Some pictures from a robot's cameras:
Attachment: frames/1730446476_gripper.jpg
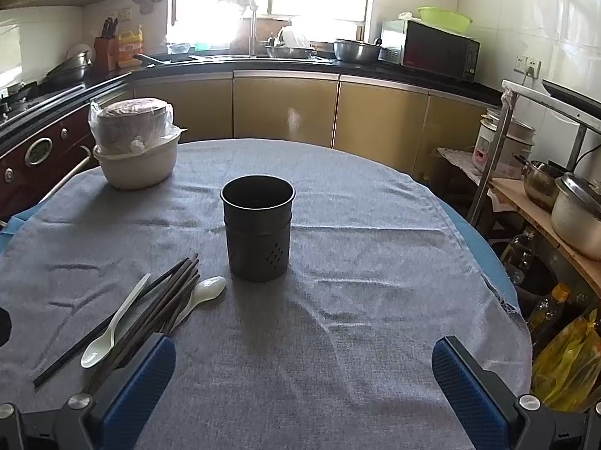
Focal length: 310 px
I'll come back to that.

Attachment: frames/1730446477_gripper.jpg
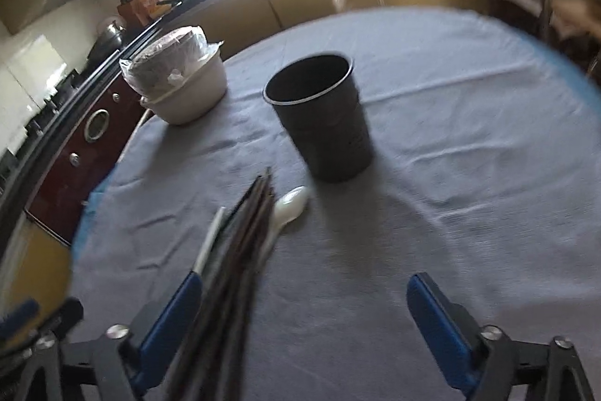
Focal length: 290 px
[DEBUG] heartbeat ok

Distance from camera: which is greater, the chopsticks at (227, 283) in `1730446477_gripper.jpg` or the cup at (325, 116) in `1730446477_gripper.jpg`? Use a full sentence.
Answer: Seen from the camera, of the chopsticks at (227, 283) in `1730446477_gripper.jpg` and the cup at (325, 116) in `1730446477_gripper.jpg` the further one is the chopsticks.
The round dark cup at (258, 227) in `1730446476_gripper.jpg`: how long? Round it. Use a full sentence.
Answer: In the real world, the longest dimension of the round dark cup at (258, 227) in `1730446476_gripper.jpg` is about 13 centimeters.
